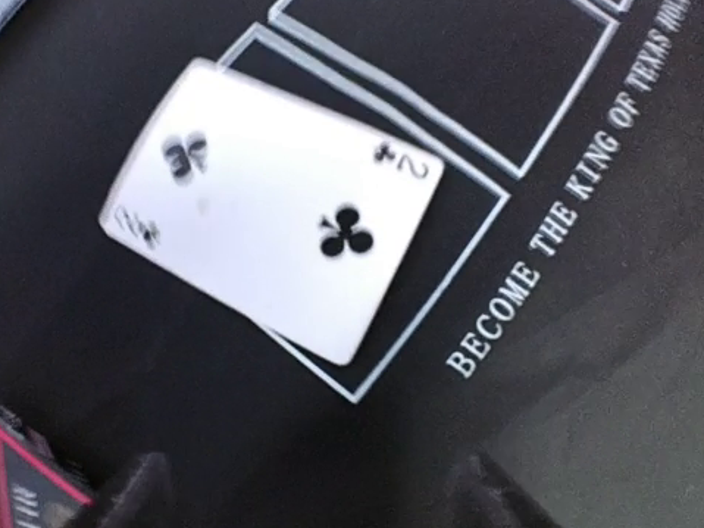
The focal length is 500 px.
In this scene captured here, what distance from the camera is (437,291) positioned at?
0.432ft

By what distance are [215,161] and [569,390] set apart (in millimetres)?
119

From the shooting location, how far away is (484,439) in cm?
12.5

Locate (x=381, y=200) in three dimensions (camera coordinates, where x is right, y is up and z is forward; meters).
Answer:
(0.008, 0.017, 0.136)

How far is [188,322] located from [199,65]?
0.265 ft

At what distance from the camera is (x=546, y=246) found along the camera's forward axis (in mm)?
132

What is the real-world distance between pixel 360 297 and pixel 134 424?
75mm

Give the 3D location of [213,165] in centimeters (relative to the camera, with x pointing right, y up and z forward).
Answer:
(-4.0, 2.9, 14.0)

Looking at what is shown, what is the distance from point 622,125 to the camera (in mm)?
135

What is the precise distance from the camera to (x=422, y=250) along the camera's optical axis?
13.3cm

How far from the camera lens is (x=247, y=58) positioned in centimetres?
14.5

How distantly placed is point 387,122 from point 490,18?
0.051 m

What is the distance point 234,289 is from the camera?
13.5 cm

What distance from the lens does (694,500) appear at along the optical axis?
118 mm

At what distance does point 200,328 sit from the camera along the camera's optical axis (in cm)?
13.4

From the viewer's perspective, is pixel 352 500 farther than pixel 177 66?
No

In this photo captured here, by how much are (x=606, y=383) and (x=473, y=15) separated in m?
0.117

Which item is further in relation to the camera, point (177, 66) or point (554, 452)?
point (177, 66)

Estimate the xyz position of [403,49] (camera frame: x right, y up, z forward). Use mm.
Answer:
(17, 65, 142)

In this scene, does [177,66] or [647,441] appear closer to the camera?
[647,441]

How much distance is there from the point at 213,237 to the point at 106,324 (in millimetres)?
42
